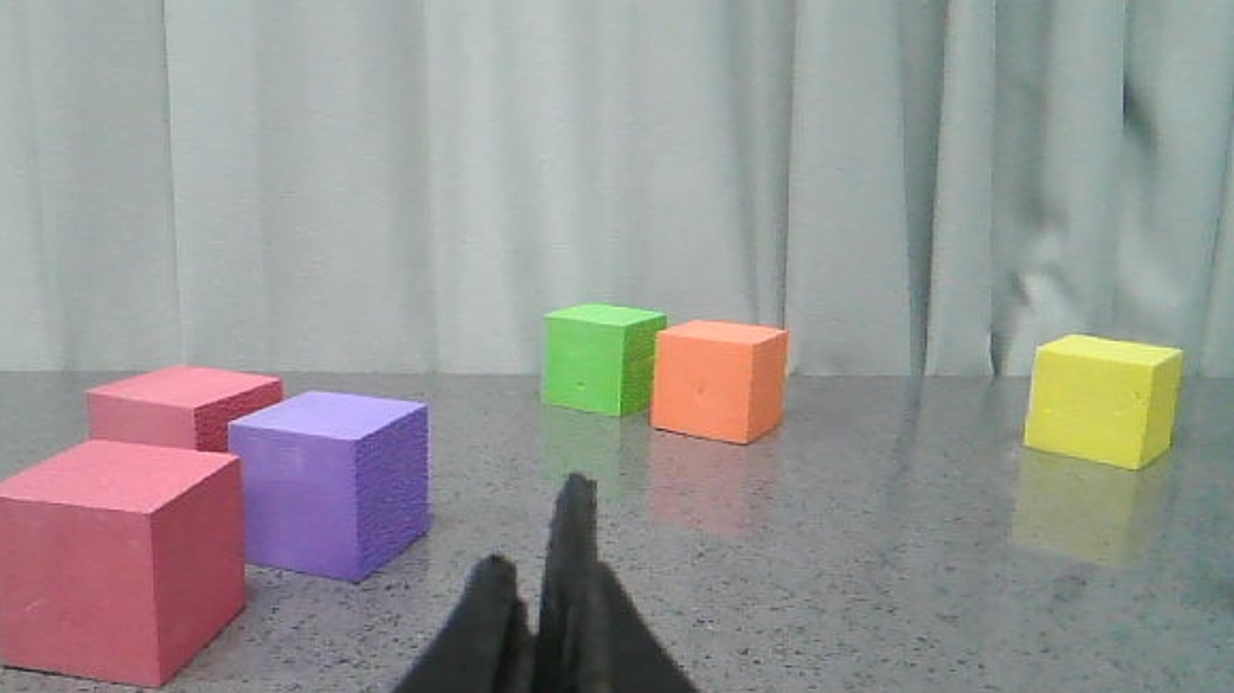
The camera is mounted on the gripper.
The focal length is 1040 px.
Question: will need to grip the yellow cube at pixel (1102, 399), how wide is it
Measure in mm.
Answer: 83 mm

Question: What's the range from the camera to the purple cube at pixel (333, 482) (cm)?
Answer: 41.1 cm

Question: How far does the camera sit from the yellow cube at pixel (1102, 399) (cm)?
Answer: 58.5 cm

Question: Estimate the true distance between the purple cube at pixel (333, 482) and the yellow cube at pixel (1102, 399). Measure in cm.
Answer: 43.0 cm

